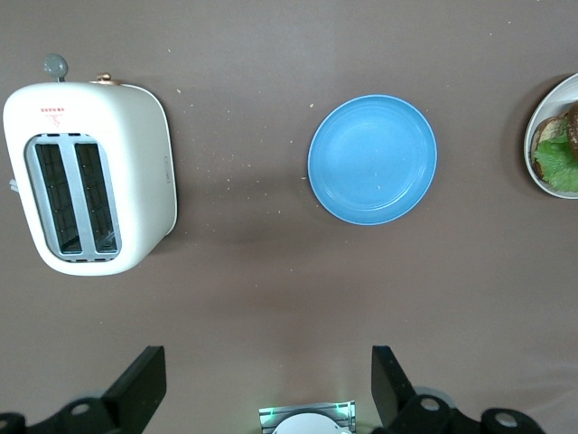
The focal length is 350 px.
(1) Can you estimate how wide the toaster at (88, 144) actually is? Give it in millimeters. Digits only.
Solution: 188
